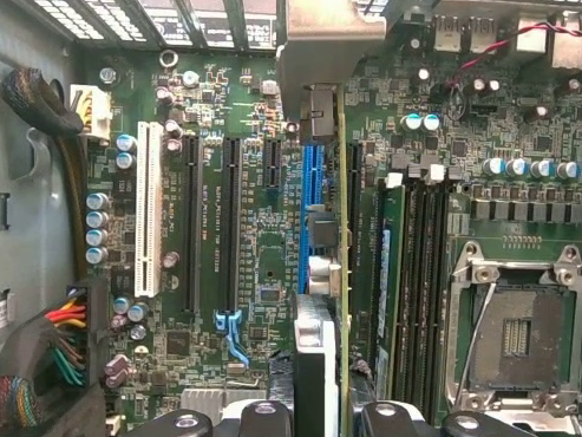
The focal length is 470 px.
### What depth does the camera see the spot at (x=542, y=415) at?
246 millimeters

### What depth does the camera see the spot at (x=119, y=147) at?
232 millimeters

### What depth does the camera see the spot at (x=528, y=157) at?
247 millimeters

